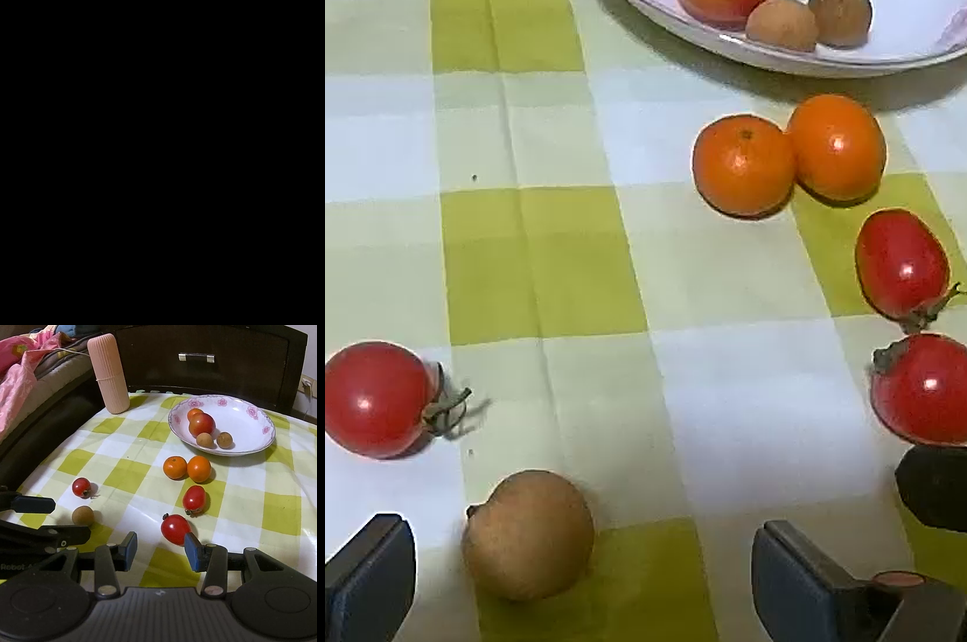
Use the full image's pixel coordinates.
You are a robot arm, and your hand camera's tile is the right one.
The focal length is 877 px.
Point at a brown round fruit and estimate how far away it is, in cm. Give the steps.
Pixel: (531, 533)
Endpoints: (463, 535), (595, 535)
Size in the image = 595 - 463 = 132 px
Actual size: about 3.0 cm
Distance from the camera = focal length * actual size / size in the image = 877 * 3.0 / 132 = 19.9 cm
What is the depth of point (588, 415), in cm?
23.1
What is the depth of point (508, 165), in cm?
27.8
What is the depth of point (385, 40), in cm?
30.6
